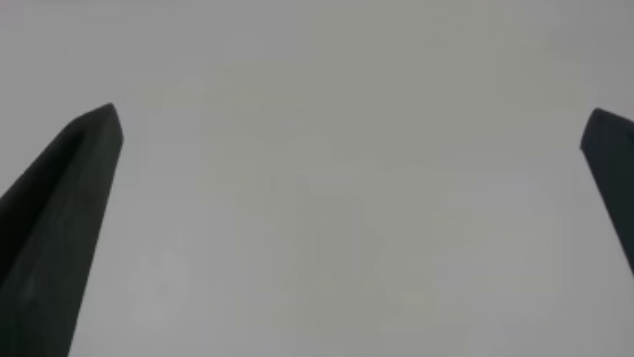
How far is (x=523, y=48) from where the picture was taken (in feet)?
1.253

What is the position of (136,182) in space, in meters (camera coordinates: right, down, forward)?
(-0.095, 0.002, 0.309)

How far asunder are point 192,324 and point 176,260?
0.035 m

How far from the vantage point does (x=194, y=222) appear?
289mm

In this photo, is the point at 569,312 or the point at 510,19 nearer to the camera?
the point at 569,312

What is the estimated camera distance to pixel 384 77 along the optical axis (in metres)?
0.365

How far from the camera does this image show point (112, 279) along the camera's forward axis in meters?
0.267

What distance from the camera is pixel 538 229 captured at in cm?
28.0

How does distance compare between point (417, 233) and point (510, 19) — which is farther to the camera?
point (510, 19)

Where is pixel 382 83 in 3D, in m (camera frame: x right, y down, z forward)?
(0.040, -0.058, 0.360)

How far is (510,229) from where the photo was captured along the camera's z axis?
0.280 m

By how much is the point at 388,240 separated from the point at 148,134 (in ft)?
0.497

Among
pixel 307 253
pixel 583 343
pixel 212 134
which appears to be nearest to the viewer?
pixel 583 343

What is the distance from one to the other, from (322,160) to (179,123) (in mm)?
89

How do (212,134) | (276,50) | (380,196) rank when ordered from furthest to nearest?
(276,50) > (212,134) > (380,196)

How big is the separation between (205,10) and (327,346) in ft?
0.915

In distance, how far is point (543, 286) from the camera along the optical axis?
10.19 inches

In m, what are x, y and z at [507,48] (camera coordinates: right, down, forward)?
(0.124, -0.085, 0.382)

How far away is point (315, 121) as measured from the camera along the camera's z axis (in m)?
0.337

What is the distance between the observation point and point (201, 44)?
1.297ft

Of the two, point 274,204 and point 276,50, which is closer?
point 274,204

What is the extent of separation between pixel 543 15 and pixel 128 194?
30.1 cm

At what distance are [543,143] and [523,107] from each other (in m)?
0.031
